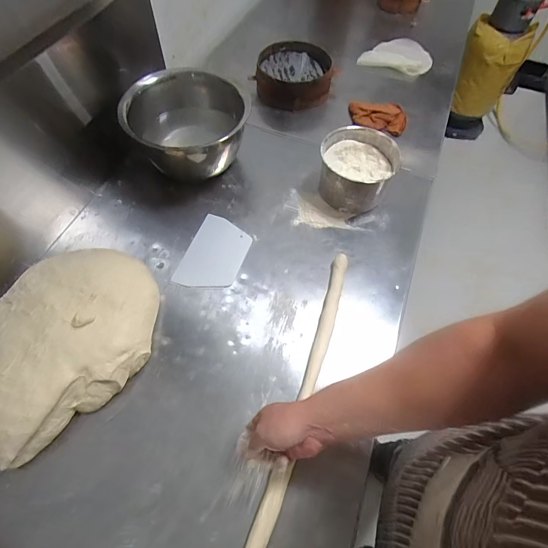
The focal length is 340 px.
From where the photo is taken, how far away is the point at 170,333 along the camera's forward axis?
66.1 centimetres

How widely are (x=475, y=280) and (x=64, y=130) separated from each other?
1935 mm

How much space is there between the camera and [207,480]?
542 millimetres

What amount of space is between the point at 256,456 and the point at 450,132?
2511 mm

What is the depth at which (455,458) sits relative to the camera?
1.569 ft

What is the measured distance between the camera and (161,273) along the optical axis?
0.73 m

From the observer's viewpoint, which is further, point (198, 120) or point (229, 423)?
point (198, 120)

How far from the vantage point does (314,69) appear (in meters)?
1.07

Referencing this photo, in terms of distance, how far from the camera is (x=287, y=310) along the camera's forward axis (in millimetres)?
698

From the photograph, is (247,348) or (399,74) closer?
(247,348)

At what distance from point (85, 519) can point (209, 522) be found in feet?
0.61

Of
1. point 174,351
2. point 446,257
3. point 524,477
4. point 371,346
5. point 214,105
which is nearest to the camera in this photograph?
point 524,477

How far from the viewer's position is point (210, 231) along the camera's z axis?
780 mm

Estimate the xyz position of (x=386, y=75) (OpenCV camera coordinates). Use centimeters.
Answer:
(39.1, -68.8, 119.4)

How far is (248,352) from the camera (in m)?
0.65

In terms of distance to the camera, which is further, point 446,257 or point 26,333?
point 446,257

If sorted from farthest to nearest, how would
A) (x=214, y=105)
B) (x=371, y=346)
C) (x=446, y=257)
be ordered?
(x=446, y=257)
(x=214, y=105)
(x=371, y=346)

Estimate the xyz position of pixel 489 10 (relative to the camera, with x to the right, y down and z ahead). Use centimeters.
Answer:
(123.2, -150.5, 195.8)

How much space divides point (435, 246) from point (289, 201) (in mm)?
1437

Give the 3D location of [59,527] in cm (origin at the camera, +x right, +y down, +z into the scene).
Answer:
(-31.7, 37.4, 50.9)

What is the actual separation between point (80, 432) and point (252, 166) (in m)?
0.72

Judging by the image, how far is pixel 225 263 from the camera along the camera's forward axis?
29.31 inches

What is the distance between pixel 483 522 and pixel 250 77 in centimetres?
113.4
